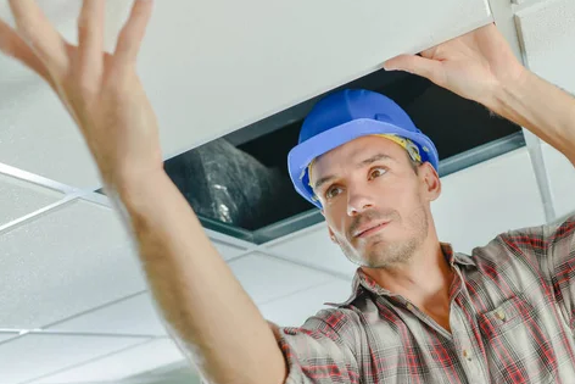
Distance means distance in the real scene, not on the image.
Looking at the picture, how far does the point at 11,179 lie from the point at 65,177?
0.41 ft

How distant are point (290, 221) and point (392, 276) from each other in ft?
2.32

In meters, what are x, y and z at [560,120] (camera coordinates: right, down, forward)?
(0.59, -0.16, 1.35)

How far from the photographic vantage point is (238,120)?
1.51m

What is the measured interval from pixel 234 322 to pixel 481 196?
1.58 m

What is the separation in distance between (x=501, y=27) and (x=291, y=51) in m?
0.50

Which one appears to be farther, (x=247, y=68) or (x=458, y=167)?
(x=458, y=167)

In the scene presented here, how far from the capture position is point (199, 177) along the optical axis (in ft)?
6.46

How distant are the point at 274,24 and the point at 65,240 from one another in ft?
3.65

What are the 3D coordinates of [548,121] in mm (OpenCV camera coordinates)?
(573, -155, 1367)

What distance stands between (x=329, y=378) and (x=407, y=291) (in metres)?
0.45

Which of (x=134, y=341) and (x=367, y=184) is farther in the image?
(x=134, y=341)

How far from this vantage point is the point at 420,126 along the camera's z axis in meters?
2.04

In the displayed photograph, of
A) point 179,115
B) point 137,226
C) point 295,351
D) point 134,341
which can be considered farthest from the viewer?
point 134,341

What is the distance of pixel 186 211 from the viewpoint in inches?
38.9

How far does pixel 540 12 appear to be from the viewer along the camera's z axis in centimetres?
140

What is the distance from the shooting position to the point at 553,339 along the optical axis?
144cm

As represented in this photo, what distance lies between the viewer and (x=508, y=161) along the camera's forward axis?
2.09 m

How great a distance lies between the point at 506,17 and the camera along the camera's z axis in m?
1.38

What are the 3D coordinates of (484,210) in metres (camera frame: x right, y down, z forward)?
(0.77, 0.07, 2.47)

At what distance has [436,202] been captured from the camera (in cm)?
230

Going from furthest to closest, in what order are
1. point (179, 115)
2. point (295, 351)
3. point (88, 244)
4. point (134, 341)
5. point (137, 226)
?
point (134, 341) → point (88, 244) → point (179, 115) → point (295, 351) → point (137, 226)

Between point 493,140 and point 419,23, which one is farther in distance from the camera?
point 493,140
